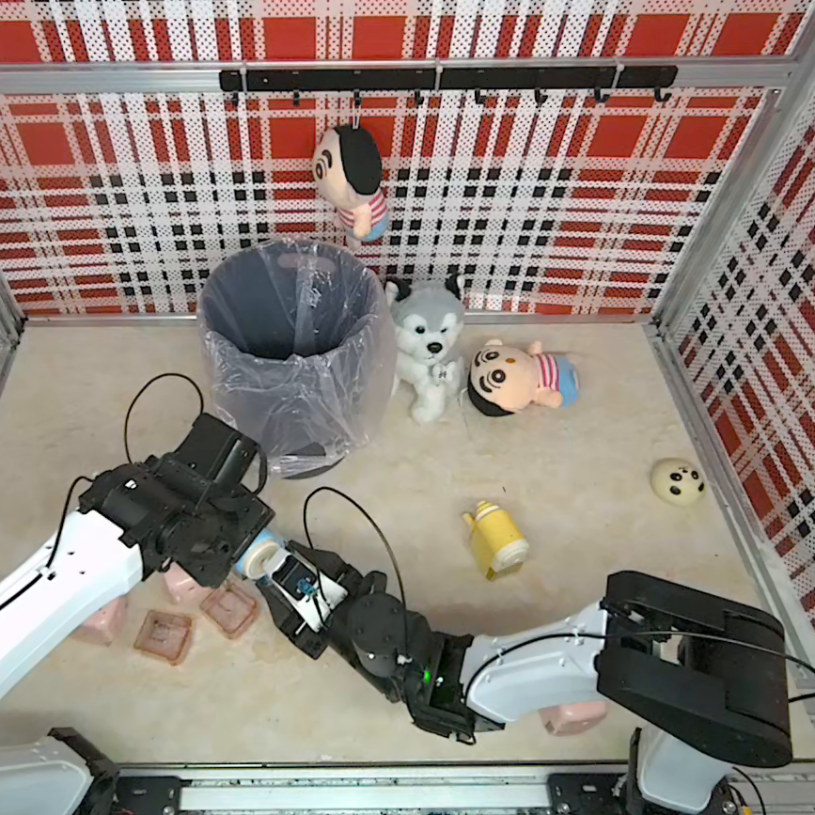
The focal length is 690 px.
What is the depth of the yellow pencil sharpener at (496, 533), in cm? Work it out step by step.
True size ≈ 8.9 cm
Edges: (485, 499), (506, 567)
Size in the image = √((506 − 485)² + (567 − 499)²) = 71 px
Distance from the camera = focal length × true size / size in the image = 690 × 8.9 / 71 = 86.5 cm
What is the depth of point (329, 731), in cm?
81.5
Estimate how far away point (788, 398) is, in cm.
97.3
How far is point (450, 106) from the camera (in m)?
0.975
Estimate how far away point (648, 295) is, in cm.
124.2
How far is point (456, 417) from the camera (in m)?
1.106
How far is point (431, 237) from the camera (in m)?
1.177
